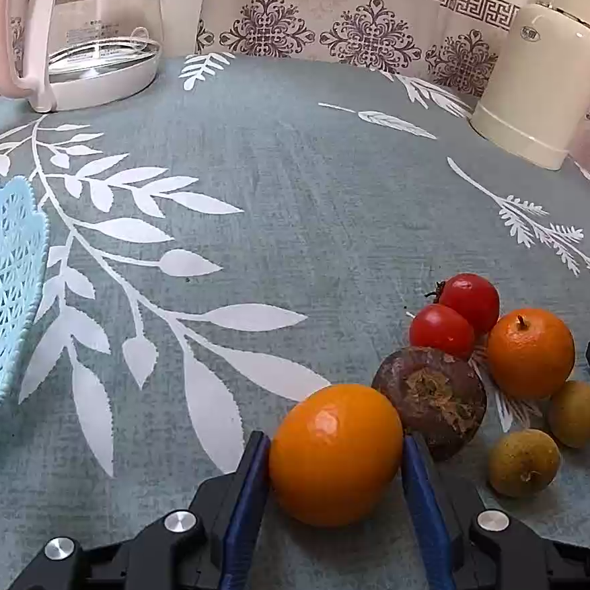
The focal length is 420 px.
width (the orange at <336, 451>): 1.3 in
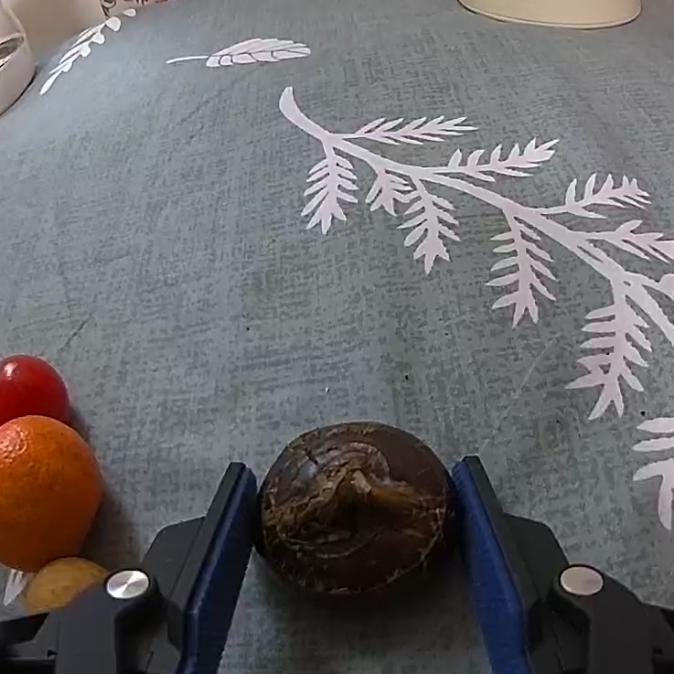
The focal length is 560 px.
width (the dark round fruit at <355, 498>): 1.5 in
